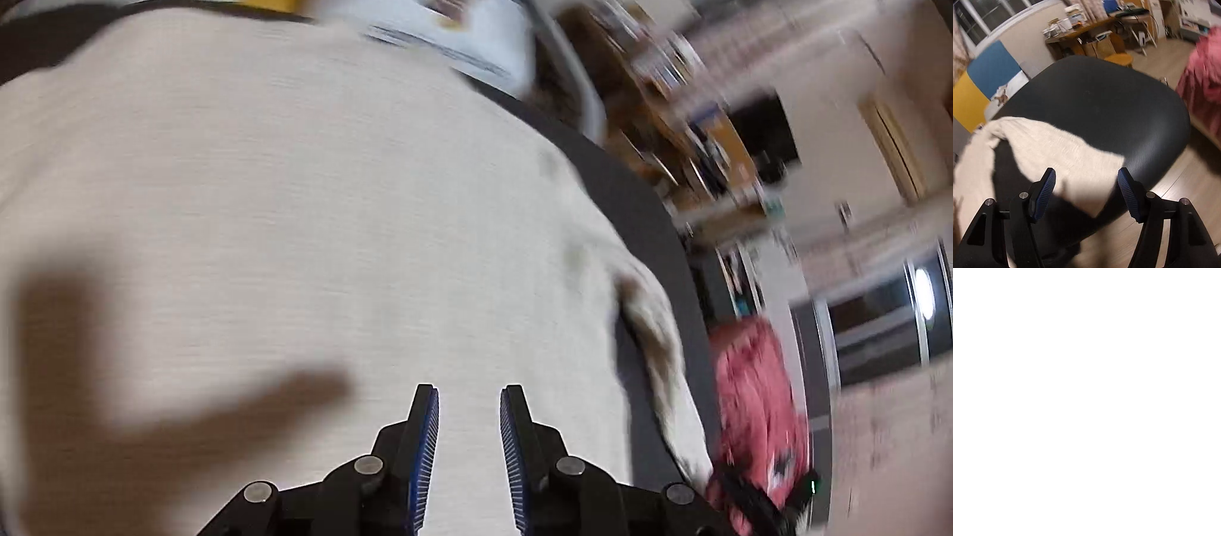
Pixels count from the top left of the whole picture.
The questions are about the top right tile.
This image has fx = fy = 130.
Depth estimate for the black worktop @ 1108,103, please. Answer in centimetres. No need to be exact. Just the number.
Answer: 24
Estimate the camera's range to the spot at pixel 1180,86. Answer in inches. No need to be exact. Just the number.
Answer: 18
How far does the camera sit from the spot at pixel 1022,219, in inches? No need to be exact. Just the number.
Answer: 2
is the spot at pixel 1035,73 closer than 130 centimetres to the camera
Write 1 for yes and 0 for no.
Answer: 1
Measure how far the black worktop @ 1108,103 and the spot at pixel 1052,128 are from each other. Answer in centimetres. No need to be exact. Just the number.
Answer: 13
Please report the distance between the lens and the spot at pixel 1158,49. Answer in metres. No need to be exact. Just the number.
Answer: 1.21
